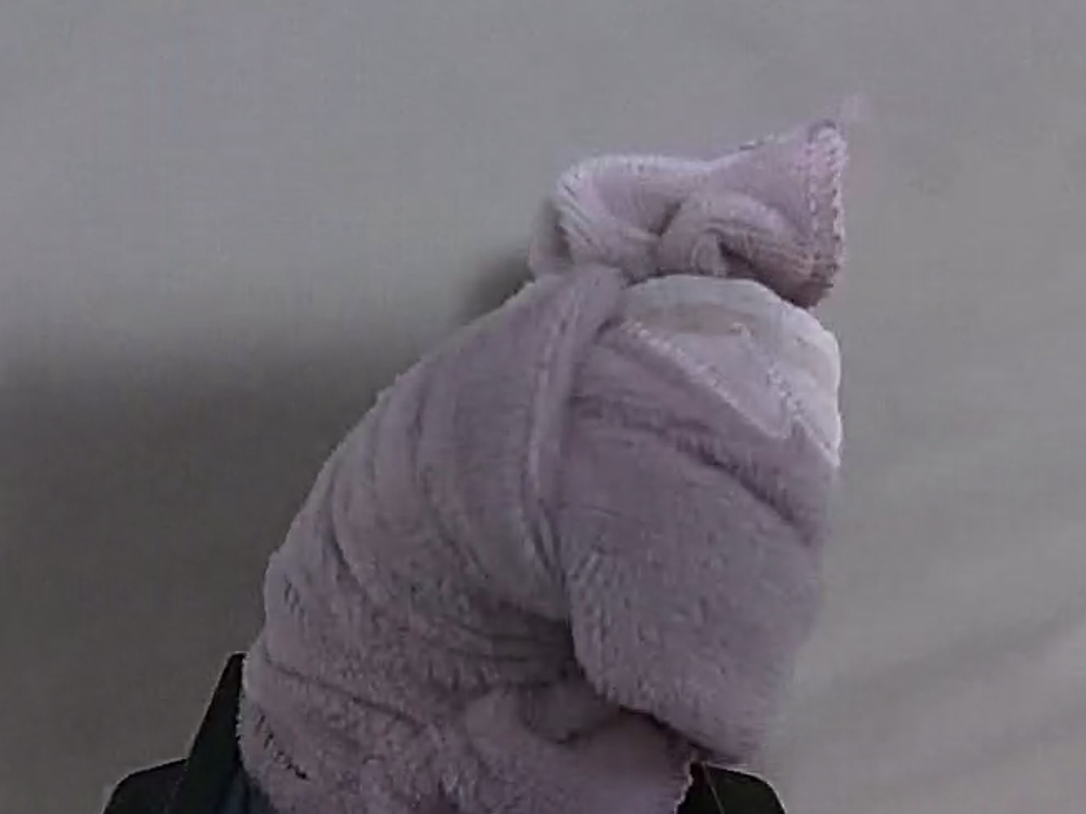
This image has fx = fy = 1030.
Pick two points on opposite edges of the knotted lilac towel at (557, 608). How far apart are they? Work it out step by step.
Actual span ≈ 4.8 cm
Endpoints: (347, 434), (744, 764)
Span in the image = √((744 − 347)² + (764 − 434)²) = 516 px
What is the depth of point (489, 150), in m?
0.135
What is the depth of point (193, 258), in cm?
14.4
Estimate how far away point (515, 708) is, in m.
0.087
